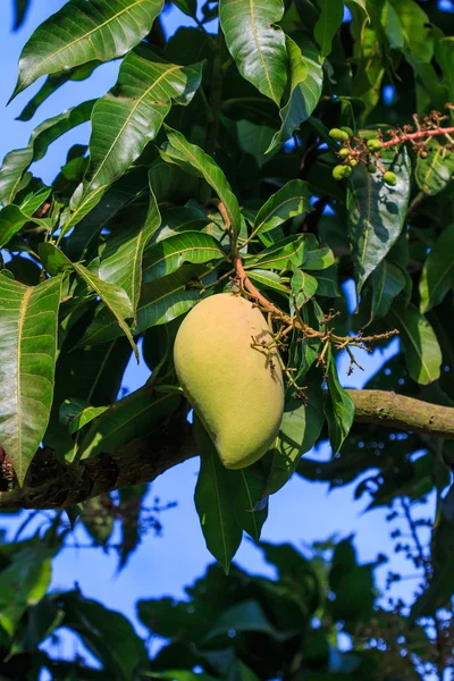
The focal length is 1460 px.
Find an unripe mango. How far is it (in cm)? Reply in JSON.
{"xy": [230, 377], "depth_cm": 97.6}
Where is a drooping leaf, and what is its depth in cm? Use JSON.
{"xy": [134, 115], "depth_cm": 108.2}
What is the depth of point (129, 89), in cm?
110.8
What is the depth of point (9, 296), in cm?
100.4
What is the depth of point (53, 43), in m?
1.079
